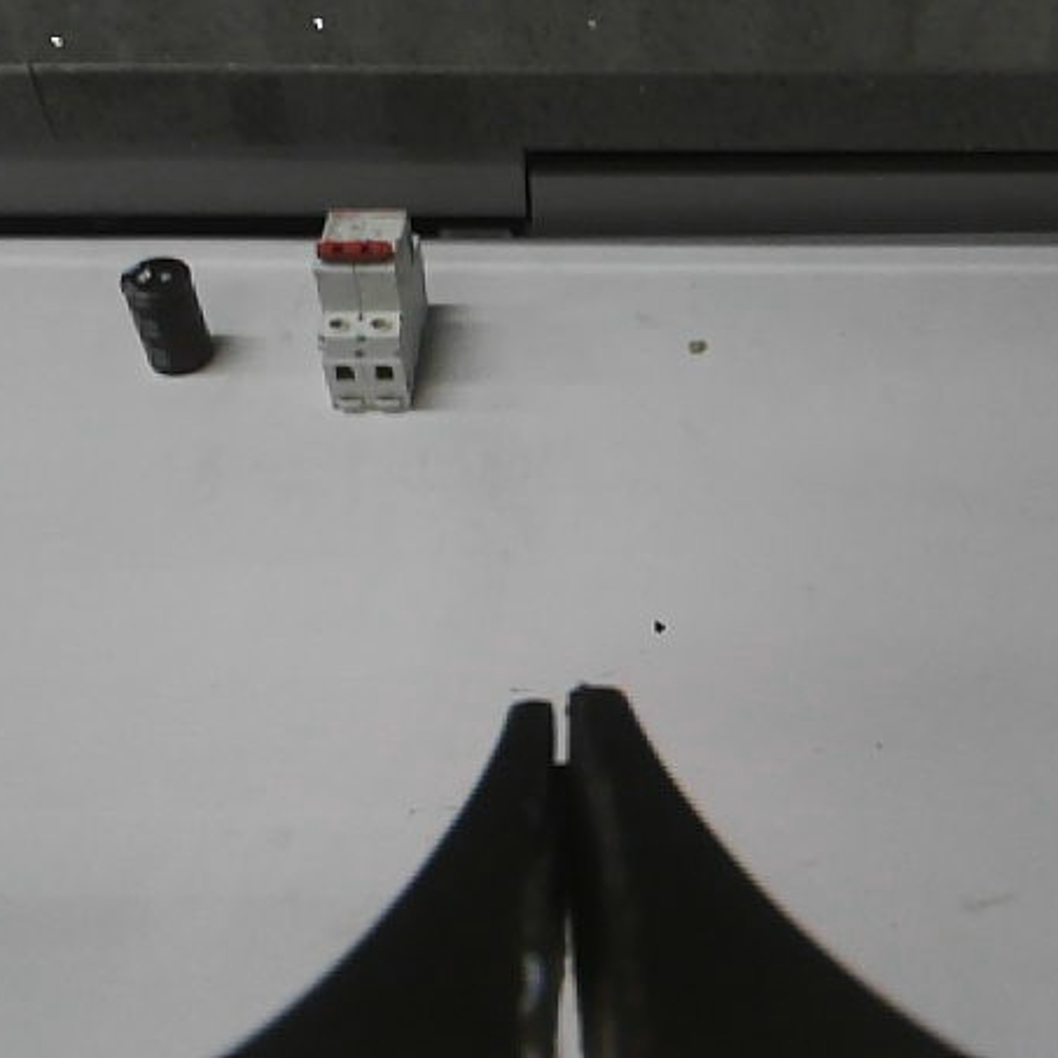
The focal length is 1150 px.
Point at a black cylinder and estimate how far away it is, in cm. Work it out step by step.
Location: (157, 288)
Endpoints: (148, 259), (186, 372)
Size in the image = √((186 - 148)² + (372 - 259)²) = 119 px
True size ≈ 5.2 cm
Depth = focal length × true size / size in the image = 1150 × 5.2 / 119 = 50.3 cm
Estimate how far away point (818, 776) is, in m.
0.37
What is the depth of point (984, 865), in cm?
35.1
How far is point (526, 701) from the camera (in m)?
0.38
